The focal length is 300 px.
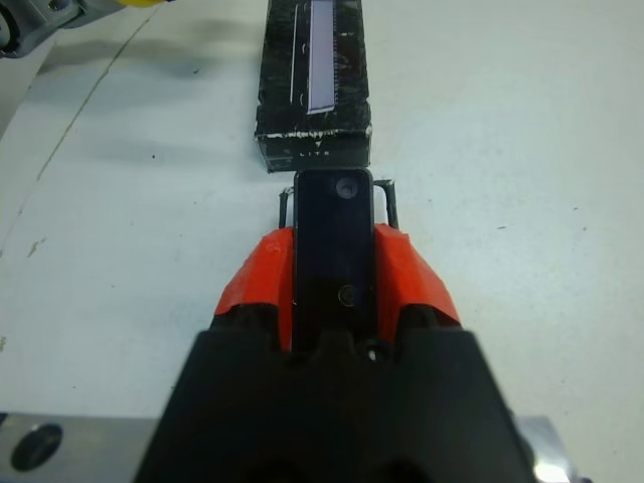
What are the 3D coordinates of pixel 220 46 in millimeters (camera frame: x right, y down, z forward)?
(-73, -140, 196)

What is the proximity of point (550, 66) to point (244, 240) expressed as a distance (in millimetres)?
202

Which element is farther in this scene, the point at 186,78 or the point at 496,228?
the point at 186,78

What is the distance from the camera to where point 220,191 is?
0.16 m

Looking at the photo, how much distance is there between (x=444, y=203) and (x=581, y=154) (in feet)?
0.26

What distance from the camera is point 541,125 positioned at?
0.521ft

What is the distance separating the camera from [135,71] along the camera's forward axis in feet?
0.63

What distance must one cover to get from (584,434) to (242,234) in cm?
16.4

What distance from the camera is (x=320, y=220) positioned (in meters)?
0.11

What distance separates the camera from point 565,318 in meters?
0.12

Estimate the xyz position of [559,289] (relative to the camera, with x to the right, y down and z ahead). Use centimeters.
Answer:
(9.9, 1.2, 12.9)

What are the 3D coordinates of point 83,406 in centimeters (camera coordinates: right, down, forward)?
(-10.4, 6.1, 12.4)

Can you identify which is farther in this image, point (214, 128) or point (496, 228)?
point (214, 128)

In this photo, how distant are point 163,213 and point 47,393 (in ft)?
0.31

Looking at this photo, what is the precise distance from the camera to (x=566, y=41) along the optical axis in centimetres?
17.9

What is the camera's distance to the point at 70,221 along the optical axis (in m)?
0.15

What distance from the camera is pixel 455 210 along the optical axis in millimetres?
144

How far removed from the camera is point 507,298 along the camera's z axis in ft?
0.42

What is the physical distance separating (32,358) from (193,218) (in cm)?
9.4

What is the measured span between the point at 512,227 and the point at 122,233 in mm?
190
